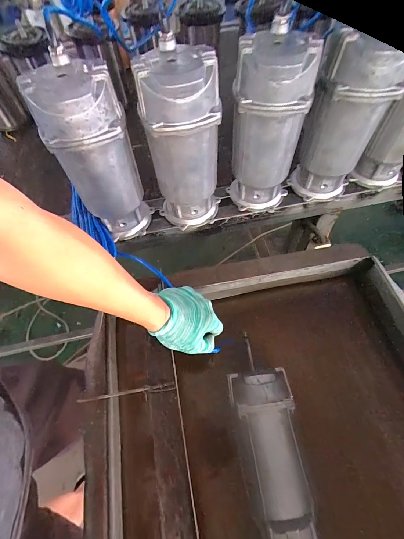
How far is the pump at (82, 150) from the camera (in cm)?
48.2
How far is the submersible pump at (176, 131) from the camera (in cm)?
49.6
